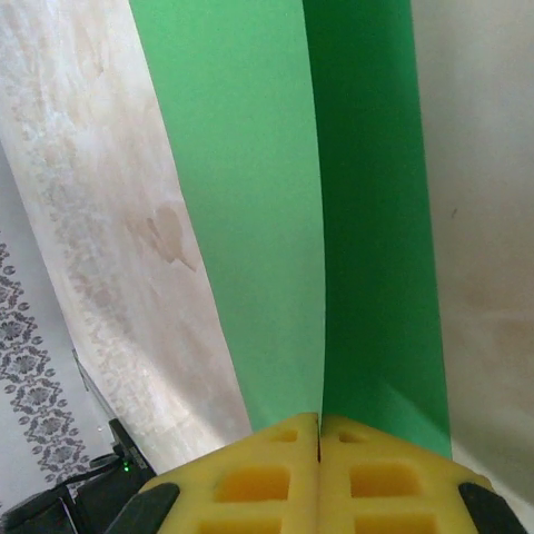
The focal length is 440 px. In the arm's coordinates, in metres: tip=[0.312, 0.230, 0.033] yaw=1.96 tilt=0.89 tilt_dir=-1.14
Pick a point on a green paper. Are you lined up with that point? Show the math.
Green paper: pixel (228, 61)
Spot straight below the gripper: (382, 394)
Gap right in the picture ≈ -0.057 m
Gap up in the picture ≈ 0.071 m
Picture right, in the arm's axes = (cos(yaw), sin(yaw)) = (cos(1.96), sin(1.96)) = (-0.379, 0.925)
Picture up, in the arm's axes = (-sin(yaw), cos(yaw)) = (-0.925, -0.379)
Move = gap right × picture right + gap up × picture up = -0.057 × (-0.379, 0.925) + 0.071 × (-0.925, -0.379) = (-0.044, -0.080) m
New position = tip + move = (0.312, 0.230) + (-0.044, -0.080) = (0.268, 0.150) m
Length of the move = √((-0.044)² + (-0.080)²) = 0.091 m
Lined up (within 0.02 m)? 0.091 ≥ 0.02, so no
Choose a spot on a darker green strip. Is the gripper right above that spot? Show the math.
Darker green strip: pixel (384, 381)
Spot straight below the gripper: (382, 394)
Gap right in the picture ≈ 0.000 m
Gap up in the picture ≈ 0.004 m
Picture right, in the arm's axes = (cos(yaw), sin(yaw)) = (cos(1.96), sin(1.96)) = (-0.379, 0.925)
Picture up, in the arm's axes = (-sin(yaw), cos(yaw)) = (-0.925, -0.379)
Move = gap right × picture right + gap up × picture up = 0.000 × (-0.379, 0.925) + 0.004 × (-0.925, -0.379) = (-0.004, -0.002) m
New position = tip + move = (0.312, 0.230) + (-0.004, -0.002) = (0.308, 0.228) m
Length of the move = √((-0.004)² + (-0.002)²) = 0.004 m
Lined up (within 0.02 m)? 0.004 < 0.02, so yes
